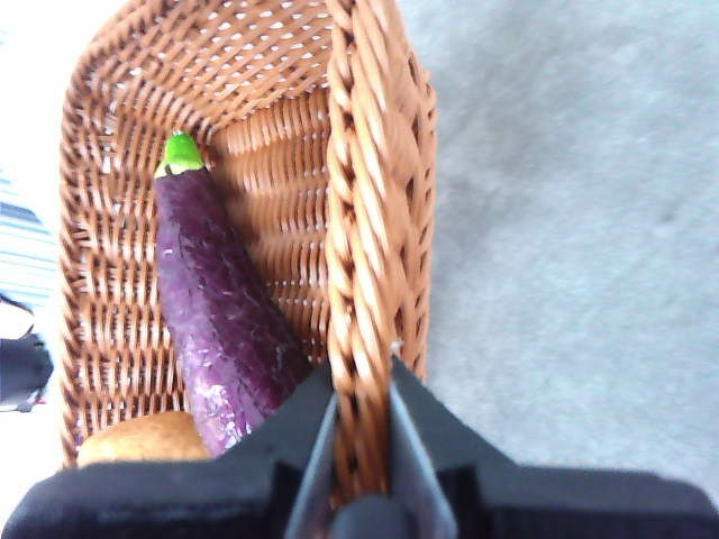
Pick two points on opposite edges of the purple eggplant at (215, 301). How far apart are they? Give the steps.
Actual size ≈ 4.2 cm
Edge pixels: (167, 328), (260, 278)
Size in the image = sqrt((260 - 167)^2 + (328 - 278)^2) = 106 px
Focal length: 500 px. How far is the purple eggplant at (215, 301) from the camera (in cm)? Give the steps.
Distance from the camera = focal length * actual size / size in the image = 500 * 4.2 / 106 = 19.8 cm
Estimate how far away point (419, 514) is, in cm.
7.6
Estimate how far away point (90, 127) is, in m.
0.243
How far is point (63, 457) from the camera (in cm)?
21.0
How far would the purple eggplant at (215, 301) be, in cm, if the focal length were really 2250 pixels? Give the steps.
Distance from the camera = focal length * actual size / size in the image = 2250 * 4.2 / 106 = 89.2 cm
